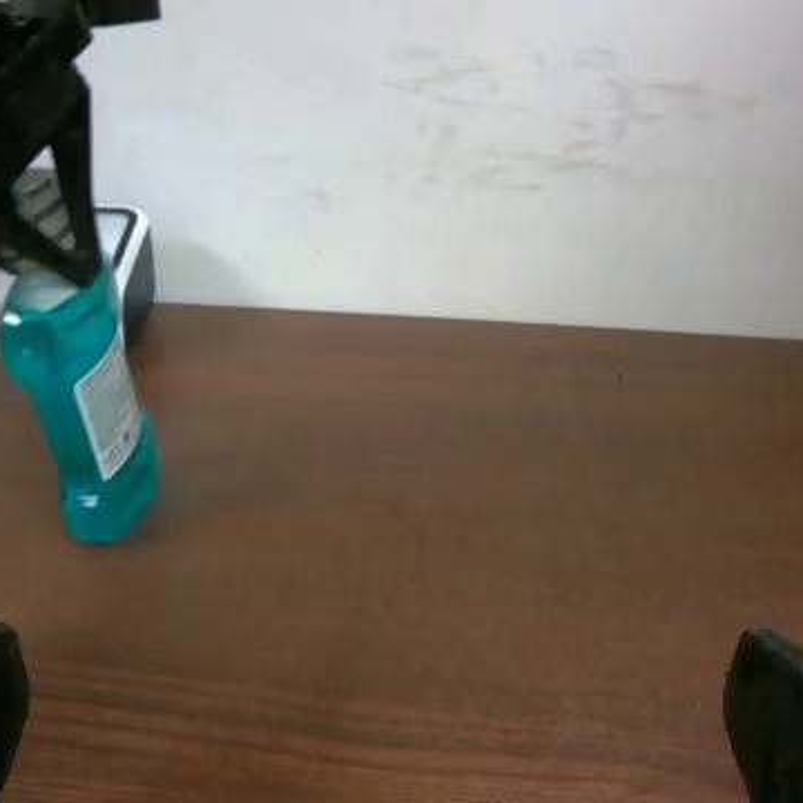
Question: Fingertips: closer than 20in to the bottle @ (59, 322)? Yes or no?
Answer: Yes

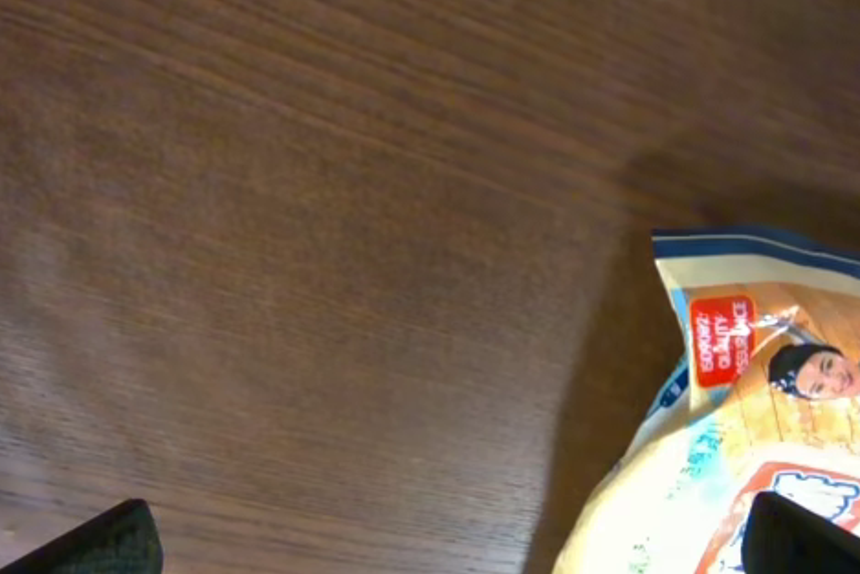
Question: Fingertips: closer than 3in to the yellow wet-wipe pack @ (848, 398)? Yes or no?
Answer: No

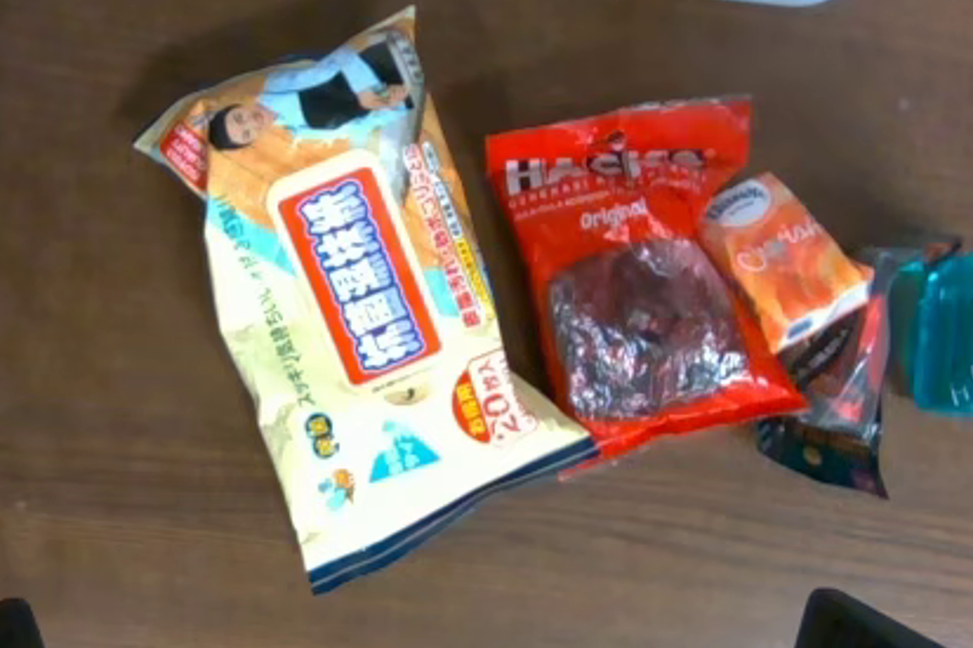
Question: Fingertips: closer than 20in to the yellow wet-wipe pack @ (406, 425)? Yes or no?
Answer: Yes

